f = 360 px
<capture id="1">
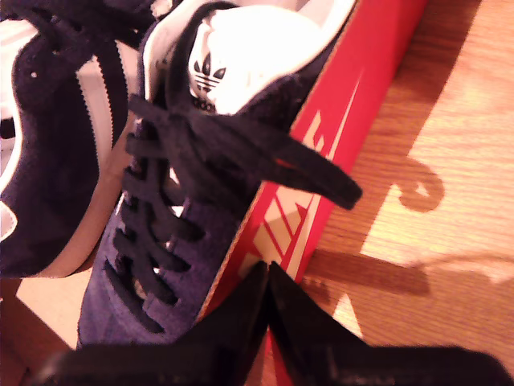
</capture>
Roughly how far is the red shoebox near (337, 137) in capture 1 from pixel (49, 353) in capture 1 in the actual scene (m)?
0.240
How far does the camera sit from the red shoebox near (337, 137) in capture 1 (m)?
0.149
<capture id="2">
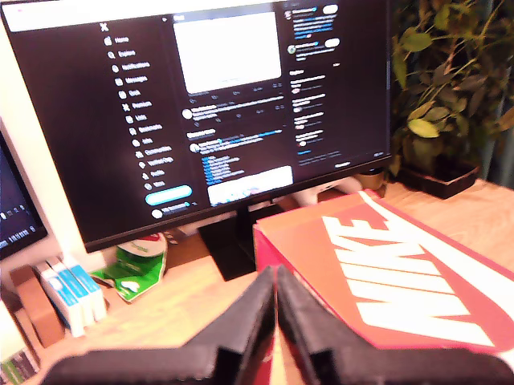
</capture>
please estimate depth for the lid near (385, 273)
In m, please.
0.427
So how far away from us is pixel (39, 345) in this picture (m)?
0.522
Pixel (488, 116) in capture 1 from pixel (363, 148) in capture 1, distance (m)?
0.057
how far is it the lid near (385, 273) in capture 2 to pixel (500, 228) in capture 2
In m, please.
0.380
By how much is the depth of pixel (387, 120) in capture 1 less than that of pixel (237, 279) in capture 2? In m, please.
0.419
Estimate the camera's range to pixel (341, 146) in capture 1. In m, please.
0.158
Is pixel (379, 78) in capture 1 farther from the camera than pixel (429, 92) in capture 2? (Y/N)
N
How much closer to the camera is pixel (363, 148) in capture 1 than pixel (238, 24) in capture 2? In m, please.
0.319
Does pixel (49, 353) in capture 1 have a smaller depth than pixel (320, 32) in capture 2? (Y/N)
Y
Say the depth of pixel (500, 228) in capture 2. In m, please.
0.670
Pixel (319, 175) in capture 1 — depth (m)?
0.110
